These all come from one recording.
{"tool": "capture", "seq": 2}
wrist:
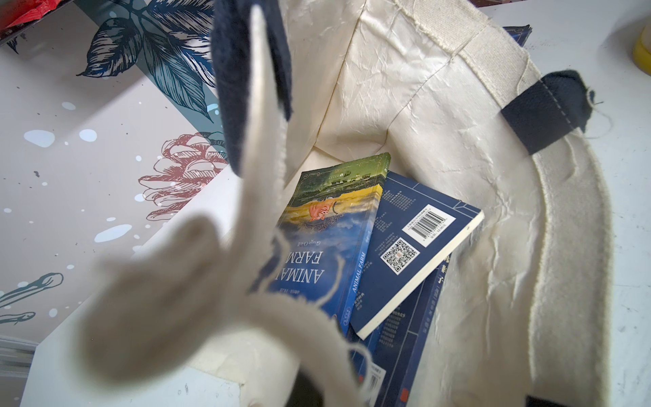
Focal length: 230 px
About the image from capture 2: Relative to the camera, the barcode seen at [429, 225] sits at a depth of 0.20 m.
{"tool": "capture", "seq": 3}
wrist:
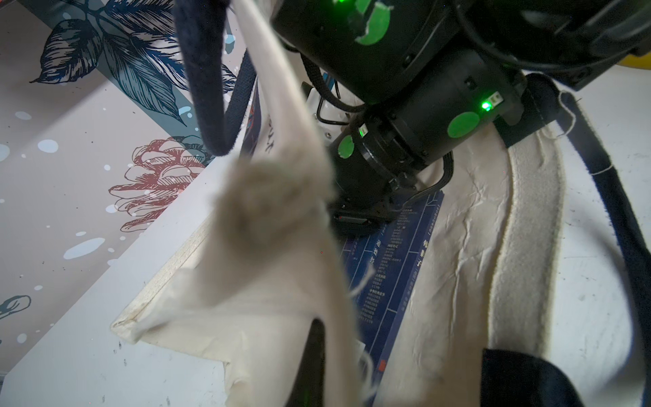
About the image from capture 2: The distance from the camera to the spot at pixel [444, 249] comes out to 0.18 m.
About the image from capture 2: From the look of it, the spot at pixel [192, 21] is 0.48 m from the camera.
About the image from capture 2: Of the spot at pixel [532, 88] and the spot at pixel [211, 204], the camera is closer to the spot at pixel [532, 88].
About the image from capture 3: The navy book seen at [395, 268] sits 0.19 m from the camera.
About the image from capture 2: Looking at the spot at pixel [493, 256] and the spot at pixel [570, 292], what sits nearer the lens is the spot at pixel [570, 292].
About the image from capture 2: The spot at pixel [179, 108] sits 0.51 m from the camera.
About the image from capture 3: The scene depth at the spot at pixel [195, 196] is 0.50 m.
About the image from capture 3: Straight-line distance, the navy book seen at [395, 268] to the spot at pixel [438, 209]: 0.06 m.
